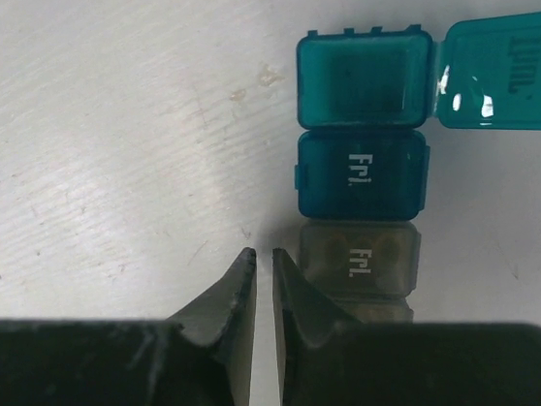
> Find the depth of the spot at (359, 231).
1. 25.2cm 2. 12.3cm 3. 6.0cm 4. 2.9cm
2. 12.3cm
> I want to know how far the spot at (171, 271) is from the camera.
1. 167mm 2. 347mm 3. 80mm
1. 167mm
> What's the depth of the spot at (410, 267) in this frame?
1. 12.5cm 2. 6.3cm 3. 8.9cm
1. 12.5cm
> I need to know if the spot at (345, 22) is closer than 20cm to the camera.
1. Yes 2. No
1. Yes
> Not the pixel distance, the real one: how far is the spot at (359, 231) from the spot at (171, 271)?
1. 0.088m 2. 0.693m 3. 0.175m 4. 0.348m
1. 0.088m
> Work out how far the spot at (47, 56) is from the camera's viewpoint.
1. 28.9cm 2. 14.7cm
2. 14.7cm
